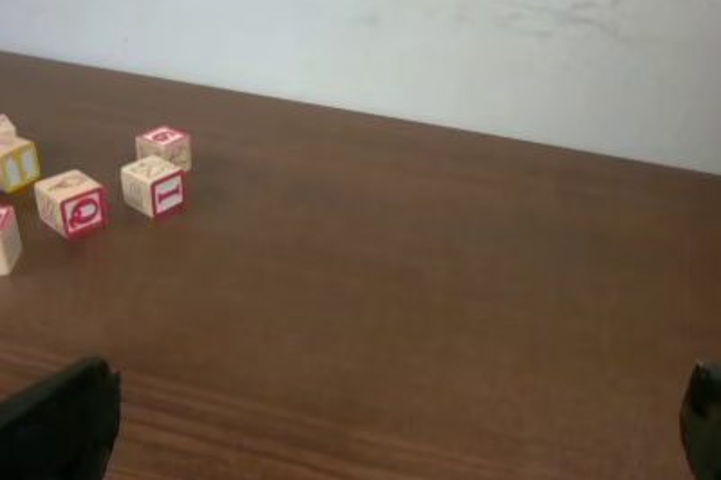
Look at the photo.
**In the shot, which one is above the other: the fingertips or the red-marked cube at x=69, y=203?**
In the shot, the red-marked cube at x=69, y=203 is above the fingertips.

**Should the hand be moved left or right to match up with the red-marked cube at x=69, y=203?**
Left.

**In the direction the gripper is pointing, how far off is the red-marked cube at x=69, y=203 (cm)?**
Still 26.0 cm.

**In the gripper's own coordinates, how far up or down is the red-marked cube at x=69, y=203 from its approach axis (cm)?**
It's 10.0 cm down.

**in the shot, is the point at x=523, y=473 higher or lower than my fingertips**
In the shot, the point at x=523, y=473 appears lower than the fingertips.

